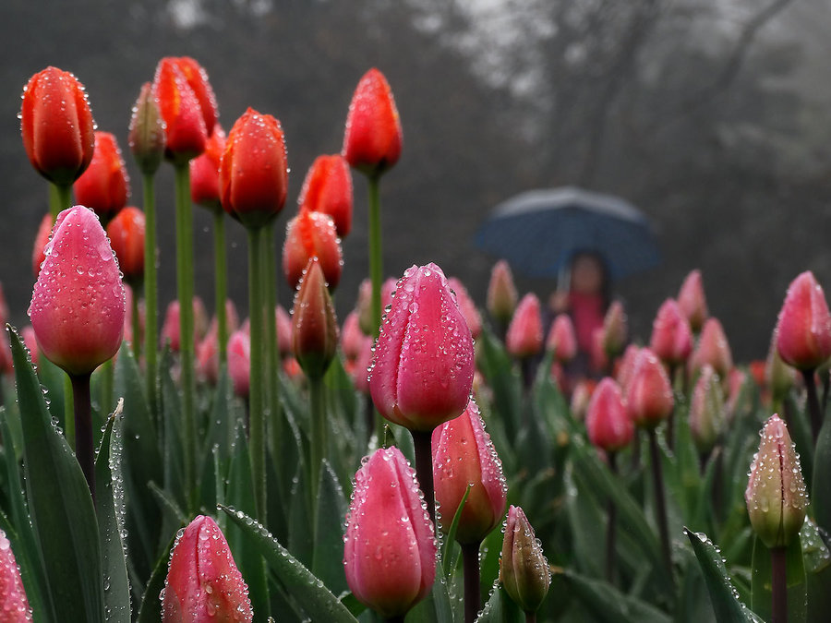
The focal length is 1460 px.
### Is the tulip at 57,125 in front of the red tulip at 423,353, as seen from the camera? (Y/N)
N

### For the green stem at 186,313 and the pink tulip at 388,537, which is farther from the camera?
the green stem

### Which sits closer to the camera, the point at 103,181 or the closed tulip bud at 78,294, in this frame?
the closed tulip bud at 78,294

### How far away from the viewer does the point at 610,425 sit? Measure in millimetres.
1029 millimetres

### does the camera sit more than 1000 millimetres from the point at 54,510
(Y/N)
N

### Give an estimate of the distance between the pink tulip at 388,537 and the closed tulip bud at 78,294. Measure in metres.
0.151 metres

